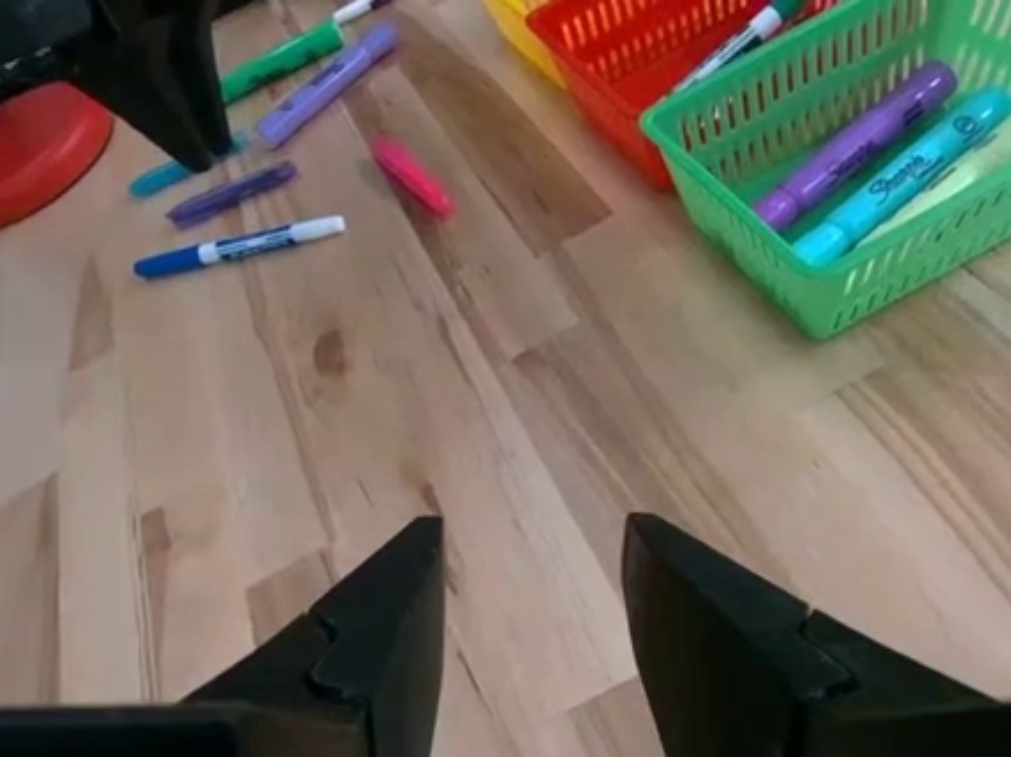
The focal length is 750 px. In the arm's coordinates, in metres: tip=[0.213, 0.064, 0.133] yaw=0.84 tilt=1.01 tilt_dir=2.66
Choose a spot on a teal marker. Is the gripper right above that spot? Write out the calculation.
Teal marker: at (977, 116)
Spot straight below the gripper: (685, 741)
Gap right in the picture ≈ 0.150 m
Gap up in the picture ≈ 0.218 m
Picture right, in the arm's axes = (cos(yaw), sin(yaw)) = (cos(0.84), sin(0.84)) = (0.667, 0.745)
Picture up, in the arm's axes = (-sin(yaw), cos(yaw)) = (-0.745, 0.667)
Move = gap right × picture right + gap up × picture up = 0.150 × (0.667, 0.745) + 0.218 × (-0.745, 0.667) = (-0.062, 0.257) m
Target = tip + move = (0.213, 0.064) + (-0.062, 0.257) = (0.151, 0.321) m
Distance to move = √((-0.062)² + 0.257²) = 0.264 m
Lined up (within 0.02 m)? 0.264 ≥ 0.02, so no
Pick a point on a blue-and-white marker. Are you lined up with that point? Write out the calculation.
Blue-and-white marker: at (243, 245)
Spot straight below the gripper: (685, 741)
Gap right in the picture ≈ -0.203 m
Gap up in the picture ≈ 0.275 m
Picture right, in the arm's axes = (cos(yaw), sin(yaw)) = (cos(0.84), sin(0.84)) = (0.667, 0.745)
Picture up, in the arm's axes = (-sin(yaw), cos(yaw)) = (-0.745, 0.667)
Move = gap right × picture right + gap up × picture up = -0.203 × (0.667, 0.745) + 0.275 × (-0.745, 0.667) = (-0.340, 0.032) m
Target = tip + move = (0.213, 0.064) + (-0.340, 0.032) = (-0.127, 0.096) m
Distance to move = √((-0.340)² + 0.032²) = 0.342 m
Lined up (within 0.02 m)? 0.342 ≥ 0.02, so no
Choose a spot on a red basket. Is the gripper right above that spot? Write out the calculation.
Red basket: at (628, 45)
Spot straight below the gripper: (685, 741)
Gap right in the picture ≈ 0.026 m (measured parallel to the ground, though from here the point appears left of the landing spot)
Gap up in the picture ≈ 0.336 m
Picture right, in the arm's axes = (cos(yaw), sin(yaw)) = (cos(0.84), sin(0.84)) = (0.667, 0.745)
Picture up, in the arm's axes = (-sin(yaw), cos(yaw)) = (-0.745, 0.667)
Move = gap right × picture right + gap up × picture up = 0.026 × (0.667, 0.745) + 0.336 × (-0.745, 0.667) = (-0.233, 0.243) m
Target = tip + move = (0.213, 0.064) + (-0.233, 0.243) = (-0.020, 0.307) m
Distance to move = √((-0.233)² + 0.243²) = 0.337 m
Lined up (within 0.02 m)? 0.337 ≥ 0.02, so no
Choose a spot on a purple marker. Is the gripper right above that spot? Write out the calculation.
Purple marker: at (926, 91)
Spot straight below the gripper: (685, 741)
Gap right in the picture ≈ 0.139 m
Gap up in the picture ≈ 0.241 m
Picture right, in the arm's axes = (cos(yaw), sin(yaw)) = (cos(0.84), sin(0.84)) = (0.667, 0.745)
Picture up, in the arm's axes = (-sin(yaw), cos(yaw)) = (-0.745, 0.667)
Move = gap right × picture right + gap up × picture up = 0.139 × (0.667, 0.745) + 0.241 × (-0.745, 0.667) = (-0.087, 0.264) m
Target = tip + move = (0.213, 0.064) + (-0.087, 0.264) = (0.126, 0.328) m
Distance to move = √((-0.087)² + 0.264²) = 0.278 m
Lined up (within 0.02 m)? 0.278 ≥ 0.02, so no
